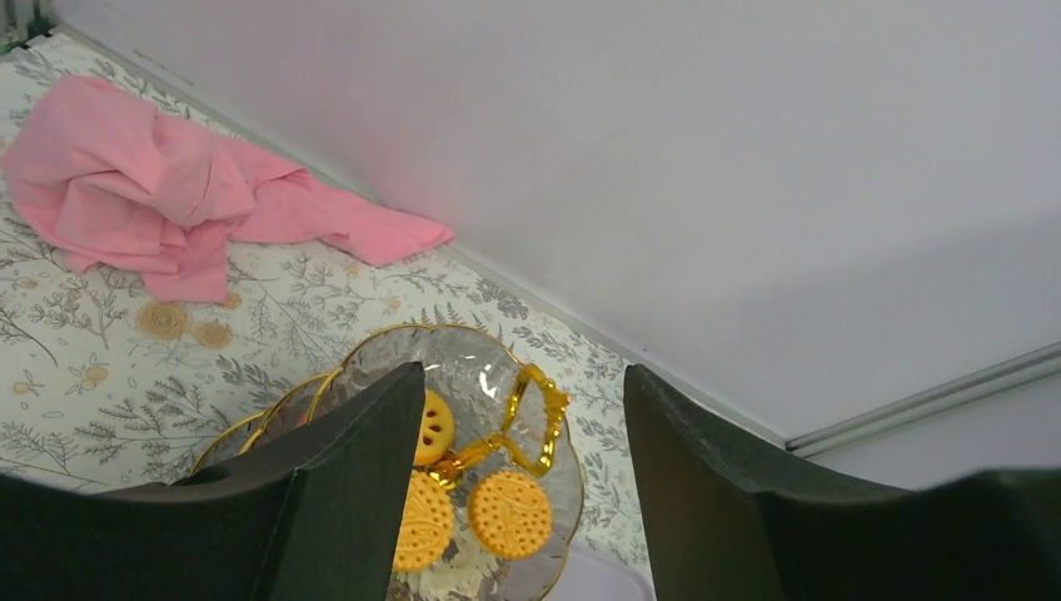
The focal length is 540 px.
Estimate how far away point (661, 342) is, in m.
0.792
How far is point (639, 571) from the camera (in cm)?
60.8
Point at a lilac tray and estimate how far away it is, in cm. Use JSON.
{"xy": [598, 579], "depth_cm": 57.4}
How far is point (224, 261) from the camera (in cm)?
49.8
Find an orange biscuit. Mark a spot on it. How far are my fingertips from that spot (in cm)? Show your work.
Where the fingertips would meet: at (525, 374), depth: about 14.9 cm
Orange biscuit: at (509, 510), depth: about 29.3 cm
Forward = object depth - fingertip depth = 29.3 - 14.9 = 14.4 cm
Right of the fingertips: about -1.0 cm
Down from the fingertips: about 9.2 cm
Straight-line distance = sqrt(forward^2 + right^2 + down^2) = sqrt(14.4^2 + (-1.0)^2 + 9.2^2) = 17.1 cm
